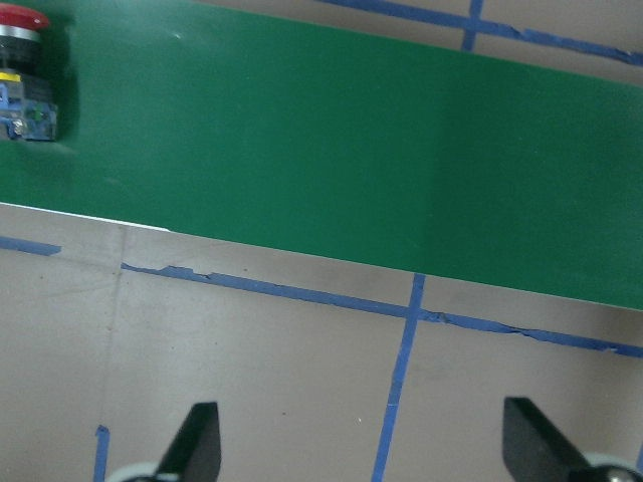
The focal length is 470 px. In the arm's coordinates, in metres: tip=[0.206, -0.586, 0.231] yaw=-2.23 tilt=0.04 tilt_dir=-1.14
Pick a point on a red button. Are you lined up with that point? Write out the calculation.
Red button: at (14, 15)
Spot straight below the gripper: (333, 287)
Gap right in the image ≈ -0.198 m
Gap up in the image ≈ 0.195 m
Image right, in the arm's axes = (cos(yaw), sin(yaw)) = (cos(-2.23), sin(-2.23)) = (-0.612, -0.790)
Image up, in the arm's axes = (-sin(yaw), cos(yaw)) = (0.790, -0.612)
Move = gap right × image right + gap up × image up = -0.198 × (-0.612, -0.790) + 0.195 × (0.790, -0.612) = (0.275, 0.037) m
Target = tip + move = (0.206, -0.586) + (0.275, 0.037) = (0.481, -0.549) m
Distance to move = √(0.275² + 0.037²) = 0.277 m
Lined up (within 0.02 m)? 0.277 ≥ 0.02, so no
